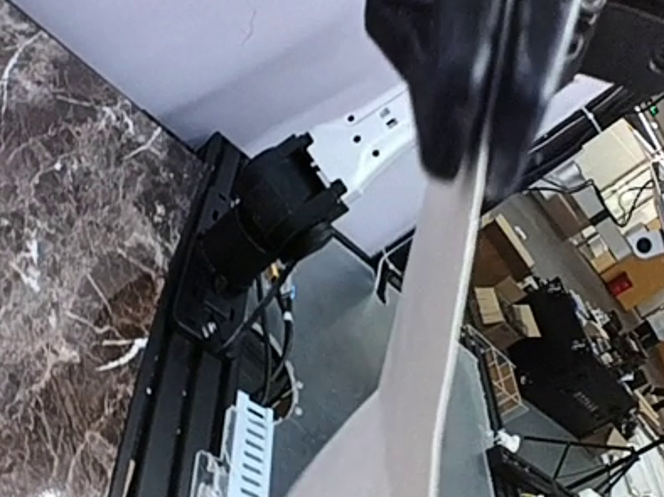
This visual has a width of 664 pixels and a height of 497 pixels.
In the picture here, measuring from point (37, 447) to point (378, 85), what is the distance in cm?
51.2

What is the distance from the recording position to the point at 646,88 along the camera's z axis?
115 mm

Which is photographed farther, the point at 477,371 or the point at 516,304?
the point at 516,304

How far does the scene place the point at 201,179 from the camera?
0.60 metres

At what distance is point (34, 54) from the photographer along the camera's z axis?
19.56 inches

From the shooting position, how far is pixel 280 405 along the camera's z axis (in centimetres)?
49.2

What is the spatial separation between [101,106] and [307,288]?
0.960 feet

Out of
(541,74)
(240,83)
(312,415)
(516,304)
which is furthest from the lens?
(516,304)

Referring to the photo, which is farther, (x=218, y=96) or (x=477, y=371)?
(x=477, y=371)

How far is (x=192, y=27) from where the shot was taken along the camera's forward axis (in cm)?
59.1

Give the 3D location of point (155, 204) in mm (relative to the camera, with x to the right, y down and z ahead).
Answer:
(-164, -41, 522)

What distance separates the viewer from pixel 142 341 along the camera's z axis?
0.41 m

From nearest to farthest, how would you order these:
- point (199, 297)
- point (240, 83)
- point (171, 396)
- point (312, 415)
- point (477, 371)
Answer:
point (171, 396) < point (199, 297) < point (312, 415) < point (240, 83) < point (477, 371)

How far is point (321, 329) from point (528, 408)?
10.003ft

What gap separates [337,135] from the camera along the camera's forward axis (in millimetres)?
448

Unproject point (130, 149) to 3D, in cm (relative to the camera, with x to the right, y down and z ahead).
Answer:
(-19.7, -9.7, 53.7)

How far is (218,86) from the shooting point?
2.078 ft

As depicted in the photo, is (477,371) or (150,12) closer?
(150,12)

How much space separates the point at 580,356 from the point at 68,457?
3370 millimetres

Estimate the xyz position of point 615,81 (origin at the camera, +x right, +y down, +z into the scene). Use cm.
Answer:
(6.4, -3.8, 11.7)

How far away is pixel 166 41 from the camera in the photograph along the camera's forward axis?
0.60 m

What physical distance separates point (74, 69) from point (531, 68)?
0.59 m
